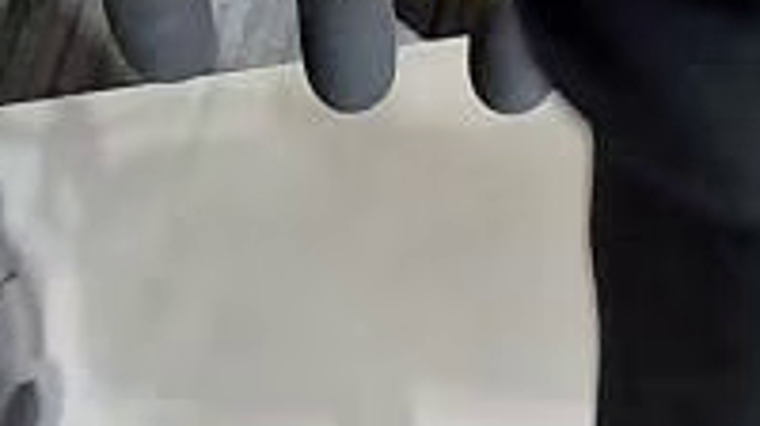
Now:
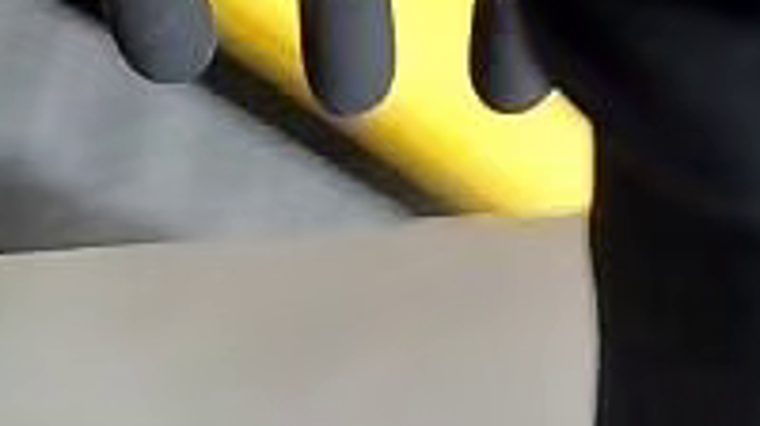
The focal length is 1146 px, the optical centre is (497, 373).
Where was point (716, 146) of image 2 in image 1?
on the gripper
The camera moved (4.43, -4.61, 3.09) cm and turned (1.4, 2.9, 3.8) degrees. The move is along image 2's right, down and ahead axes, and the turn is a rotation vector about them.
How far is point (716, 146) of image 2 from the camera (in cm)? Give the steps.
Match in image 1: it moves with the camera, so can't triangulate
Depth by eye ≈ 5.9 cm
